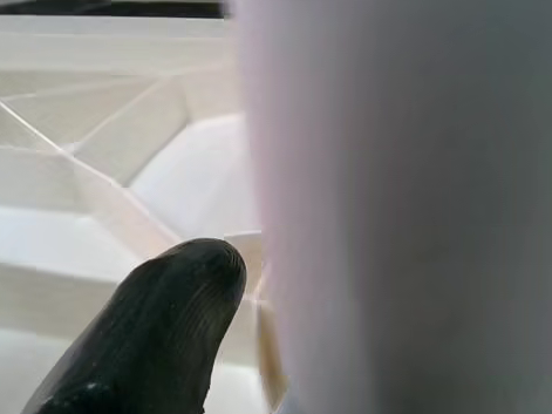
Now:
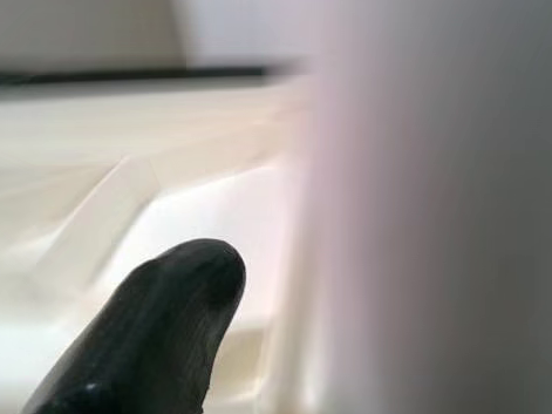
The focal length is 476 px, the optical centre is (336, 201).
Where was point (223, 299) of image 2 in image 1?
on the gripper
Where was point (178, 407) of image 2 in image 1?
on the gripper
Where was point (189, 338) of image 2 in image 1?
on the gripper
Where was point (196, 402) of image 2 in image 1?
on the gripper
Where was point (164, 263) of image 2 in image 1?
on the gripper
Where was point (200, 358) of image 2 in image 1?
on the gripper
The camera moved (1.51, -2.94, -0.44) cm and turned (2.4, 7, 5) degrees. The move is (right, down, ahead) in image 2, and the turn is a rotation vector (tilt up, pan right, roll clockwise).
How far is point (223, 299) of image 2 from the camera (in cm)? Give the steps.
In image 1: it moves with the camera, so can't triangulate
Depth by eye ≈ 8.3 cm
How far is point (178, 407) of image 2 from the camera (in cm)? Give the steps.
In image 1: it moves with the camera, so can't triangulate
Depth by eye ≈ 6.6 cm
